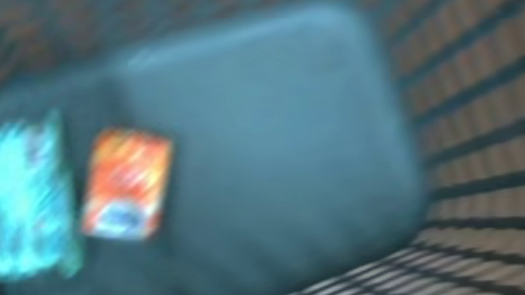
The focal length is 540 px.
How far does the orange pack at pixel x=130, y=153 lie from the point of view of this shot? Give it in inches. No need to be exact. 16
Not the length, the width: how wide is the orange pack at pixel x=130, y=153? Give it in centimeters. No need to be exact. 6
